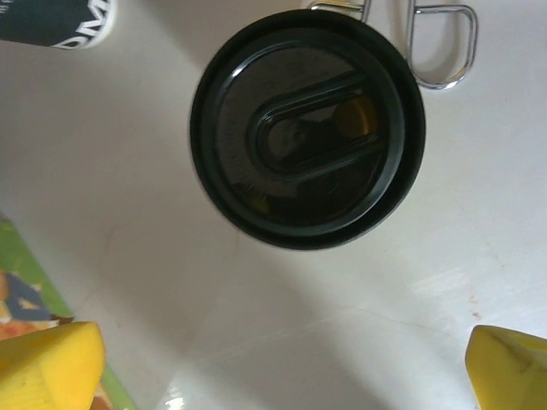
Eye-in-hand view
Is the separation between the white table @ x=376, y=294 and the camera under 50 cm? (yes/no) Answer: yes
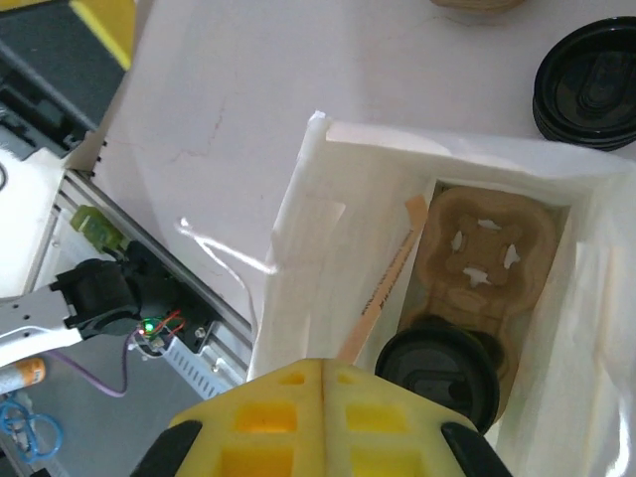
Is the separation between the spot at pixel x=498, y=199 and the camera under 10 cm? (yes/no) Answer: no
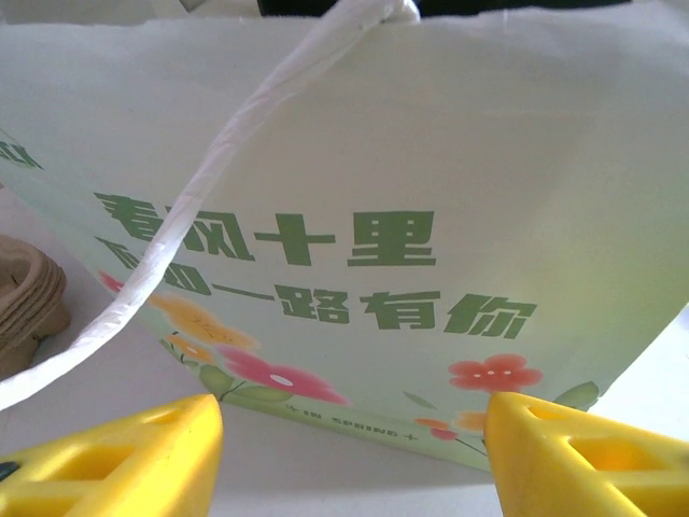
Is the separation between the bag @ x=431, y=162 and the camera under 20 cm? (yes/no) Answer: yes
